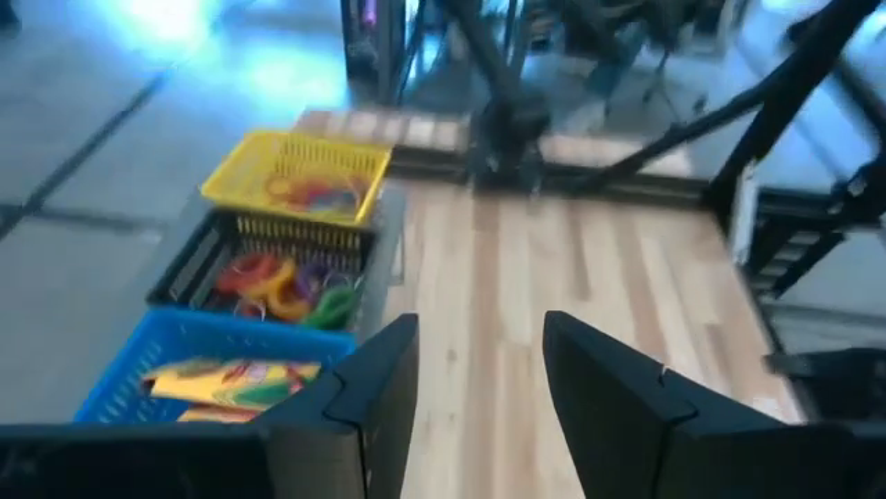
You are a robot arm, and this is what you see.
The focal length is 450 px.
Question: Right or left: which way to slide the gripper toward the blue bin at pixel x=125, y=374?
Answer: left

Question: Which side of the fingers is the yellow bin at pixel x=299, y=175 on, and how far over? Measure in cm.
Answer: Maybe 16.2 centimetres left.

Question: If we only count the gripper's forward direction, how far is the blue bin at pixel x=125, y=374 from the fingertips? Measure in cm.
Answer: 18.9 centimetres from the fingertips.

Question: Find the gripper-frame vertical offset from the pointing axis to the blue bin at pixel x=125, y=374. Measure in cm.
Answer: Moving 14.6 centimetres down aligns it.

